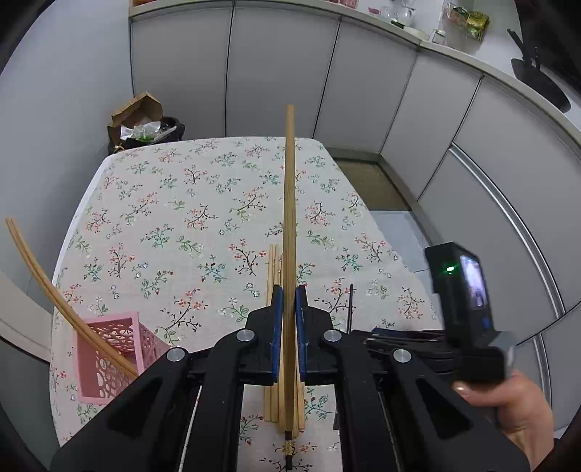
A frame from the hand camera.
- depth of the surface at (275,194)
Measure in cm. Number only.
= 40.1
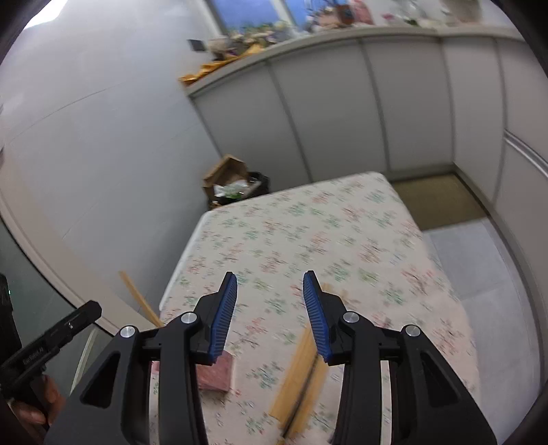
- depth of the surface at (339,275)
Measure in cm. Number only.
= 35.4
